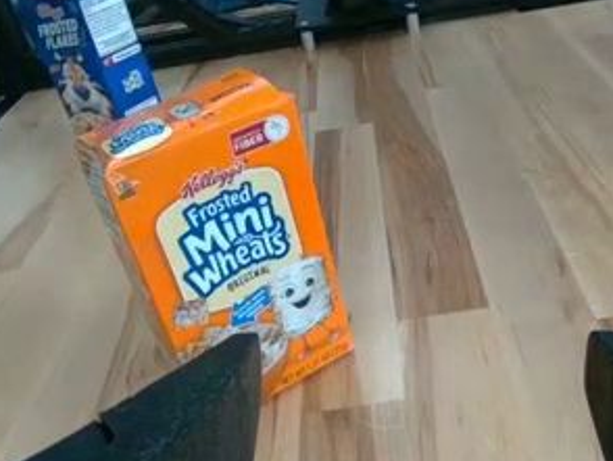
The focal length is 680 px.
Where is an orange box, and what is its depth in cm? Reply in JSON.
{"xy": [199, 176], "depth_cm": 23.6}
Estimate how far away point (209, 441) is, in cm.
8.1
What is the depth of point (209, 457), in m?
0.081
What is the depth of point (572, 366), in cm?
28.1
